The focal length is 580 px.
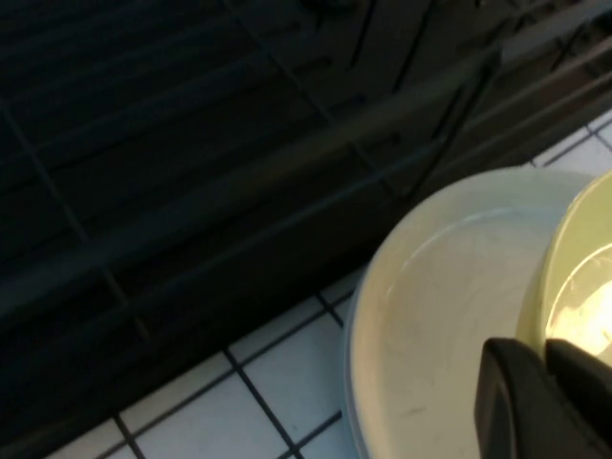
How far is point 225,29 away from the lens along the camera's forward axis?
404 millimetres

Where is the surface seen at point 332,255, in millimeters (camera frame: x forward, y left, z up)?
(329, -13, -12)

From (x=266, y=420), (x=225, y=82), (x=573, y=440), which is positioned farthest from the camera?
(x=225, y=82)

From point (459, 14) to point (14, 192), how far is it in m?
0.343

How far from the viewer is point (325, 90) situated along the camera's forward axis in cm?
39.0

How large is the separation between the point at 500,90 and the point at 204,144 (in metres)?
0.221

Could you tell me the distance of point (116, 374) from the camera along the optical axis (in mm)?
274

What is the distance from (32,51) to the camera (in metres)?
0.361

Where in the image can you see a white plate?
(430, 305)

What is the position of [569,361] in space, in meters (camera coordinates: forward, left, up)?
(0.102, -0.045, -0.022)

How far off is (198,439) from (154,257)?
0.319 feet

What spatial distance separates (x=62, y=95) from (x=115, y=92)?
0.030 metres

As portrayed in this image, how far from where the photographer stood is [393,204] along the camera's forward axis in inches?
13.94

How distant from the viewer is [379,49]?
41.9cm

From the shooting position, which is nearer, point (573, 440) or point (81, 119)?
point (573, 440)

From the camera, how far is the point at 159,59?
0.377 metres

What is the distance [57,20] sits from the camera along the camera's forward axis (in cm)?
37.8

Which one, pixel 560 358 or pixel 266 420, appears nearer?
pixel 560 358
